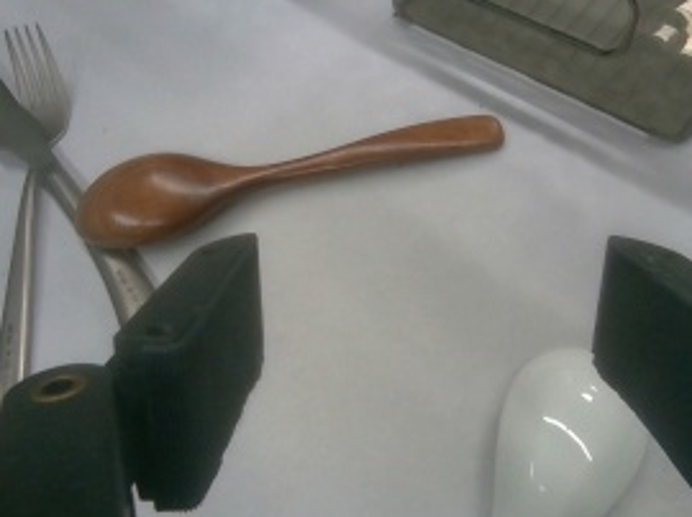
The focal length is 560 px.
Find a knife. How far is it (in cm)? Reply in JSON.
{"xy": [14, 131], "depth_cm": 27.0}
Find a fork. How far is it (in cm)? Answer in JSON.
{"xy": [42, 93], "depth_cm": 28.6}
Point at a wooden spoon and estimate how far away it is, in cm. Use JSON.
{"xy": [157, 193], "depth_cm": 22.4}
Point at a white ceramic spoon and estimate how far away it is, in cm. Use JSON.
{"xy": [572, 433], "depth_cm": 17.9}
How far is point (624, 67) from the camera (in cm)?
20.6
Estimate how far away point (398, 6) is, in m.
0.270
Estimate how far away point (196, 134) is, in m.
0.261
